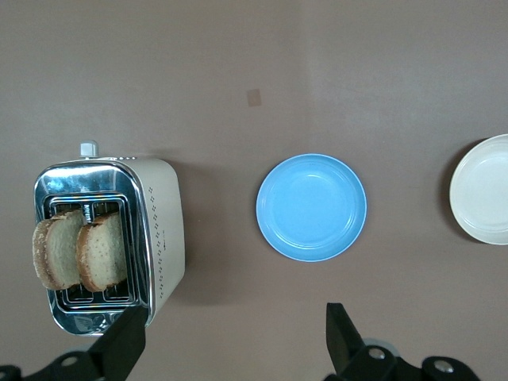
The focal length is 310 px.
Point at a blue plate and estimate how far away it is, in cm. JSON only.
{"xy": [311, 206], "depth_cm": 57.3}
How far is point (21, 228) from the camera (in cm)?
60.7
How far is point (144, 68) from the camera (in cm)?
55.9
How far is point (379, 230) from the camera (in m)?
0.583
